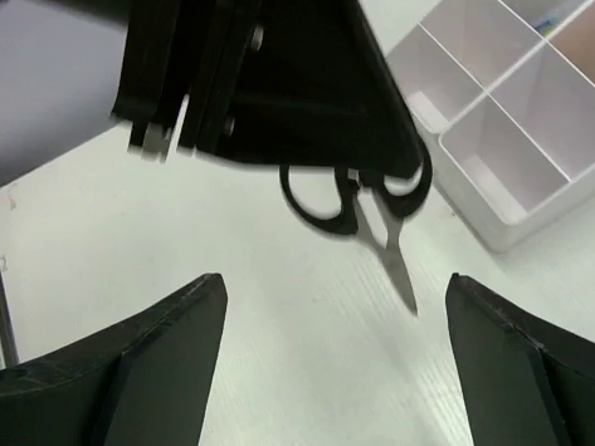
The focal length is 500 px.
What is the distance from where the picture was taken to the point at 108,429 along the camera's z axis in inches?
3.09

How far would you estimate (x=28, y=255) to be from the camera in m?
0.522

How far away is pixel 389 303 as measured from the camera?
16.41 inches

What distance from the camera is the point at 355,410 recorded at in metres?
0.389

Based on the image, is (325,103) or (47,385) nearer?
(47,385)

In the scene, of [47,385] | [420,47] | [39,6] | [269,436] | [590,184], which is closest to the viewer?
[47,385]

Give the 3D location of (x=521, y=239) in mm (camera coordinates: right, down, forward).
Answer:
(191, 14, 410)

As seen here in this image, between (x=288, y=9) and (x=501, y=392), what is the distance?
105mm

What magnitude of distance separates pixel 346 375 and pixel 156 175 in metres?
0.283

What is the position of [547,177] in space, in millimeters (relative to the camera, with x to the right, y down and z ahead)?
(187, -34, 357)

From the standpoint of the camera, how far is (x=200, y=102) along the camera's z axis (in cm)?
13.4

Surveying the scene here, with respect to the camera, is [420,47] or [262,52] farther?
[420,47]

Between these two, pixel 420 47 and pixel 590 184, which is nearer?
pixel 590 184

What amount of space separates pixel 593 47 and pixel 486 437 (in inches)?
14.55

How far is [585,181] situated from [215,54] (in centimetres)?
31.3

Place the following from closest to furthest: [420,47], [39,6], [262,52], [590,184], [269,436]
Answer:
[262,52] → [590,184] → [269,436] → [420,47] → [39,6]

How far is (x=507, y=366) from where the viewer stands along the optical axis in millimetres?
92

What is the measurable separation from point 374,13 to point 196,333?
1.686ft

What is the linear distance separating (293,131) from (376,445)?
30.2cm

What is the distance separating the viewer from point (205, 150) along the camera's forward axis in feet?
0.471

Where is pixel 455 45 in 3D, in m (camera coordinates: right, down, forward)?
(0.152, -0.170, 0.461)

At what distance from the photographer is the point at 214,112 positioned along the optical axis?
0.136 m

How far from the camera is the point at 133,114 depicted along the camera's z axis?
0.427ft
